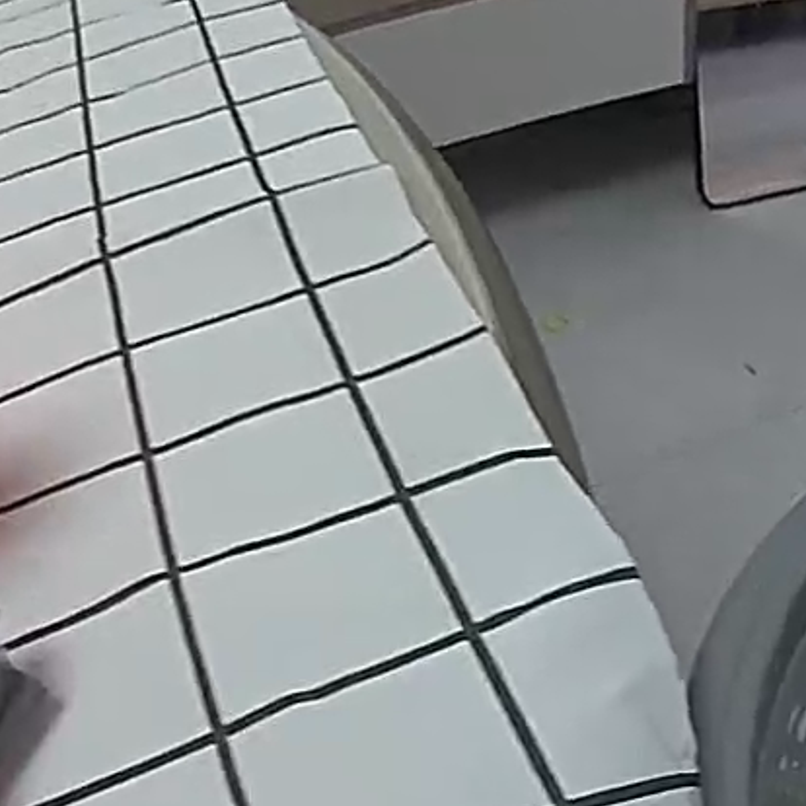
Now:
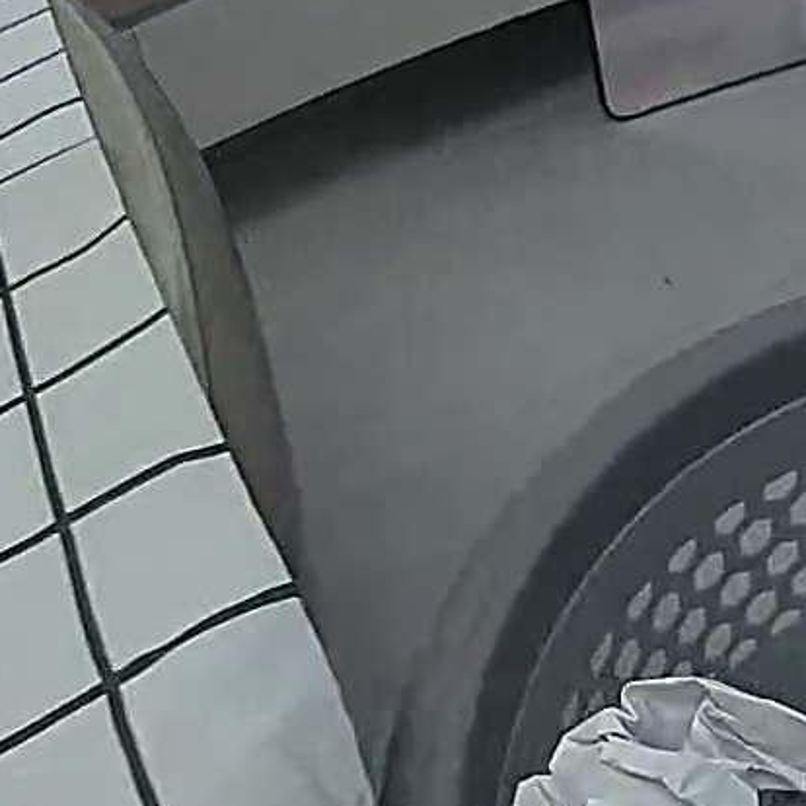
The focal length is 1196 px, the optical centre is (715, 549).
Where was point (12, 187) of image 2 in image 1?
[302, 195]
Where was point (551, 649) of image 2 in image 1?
[791, 673]
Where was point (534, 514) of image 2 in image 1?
[799, 542]
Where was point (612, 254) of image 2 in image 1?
[698, 335]
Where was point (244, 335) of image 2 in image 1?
[534, 356]
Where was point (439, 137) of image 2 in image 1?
[537, 202]
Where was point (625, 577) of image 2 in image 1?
out of view
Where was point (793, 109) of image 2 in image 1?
out of view
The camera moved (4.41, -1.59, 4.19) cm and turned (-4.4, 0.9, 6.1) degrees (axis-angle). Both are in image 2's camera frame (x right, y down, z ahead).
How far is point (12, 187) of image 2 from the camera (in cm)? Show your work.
Match in image 1: (302, 195)
Lens distortion: too large to triangulate
Depth by eye ≈ 24.0 cm
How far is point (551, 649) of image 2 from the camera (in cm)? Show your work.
Match in image 1: (791, 673)
Lens distortion: small
With the camera's turn undone = (791, 673) rotated by (4.4, -0.9, -6.1) degrees = (780, 573)
Parallax in x = 780 - 551 = 229 px
Pixels from centre = 780 - 715 = 65 px
Depth = (focal length · move right - pixels from centre · move ahead) / parallax = (1196 · 4.41 - 65 · 4.19) / 229 = (5274.36 - 272.35) / 229 = 5002.01 / 229 = 21.8 cm
